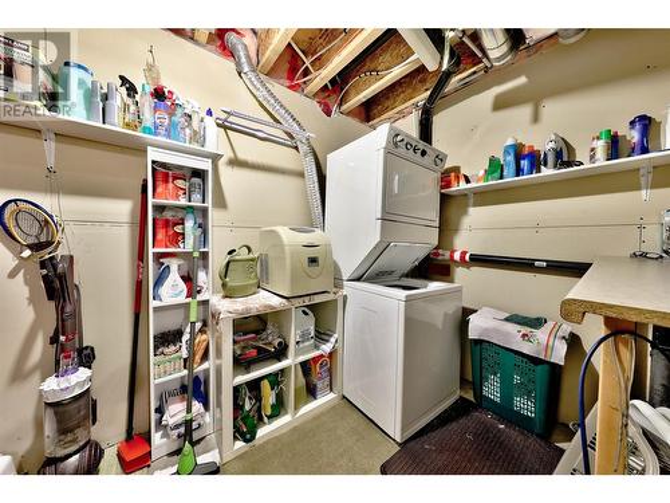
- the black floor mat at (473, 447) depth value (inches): 51.5
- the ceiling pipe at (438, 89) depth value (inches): 64.3
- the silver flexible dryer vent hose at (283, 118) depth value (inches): 64.5
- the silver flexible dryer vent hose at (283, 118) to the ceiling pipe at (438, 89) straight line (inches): 35.6
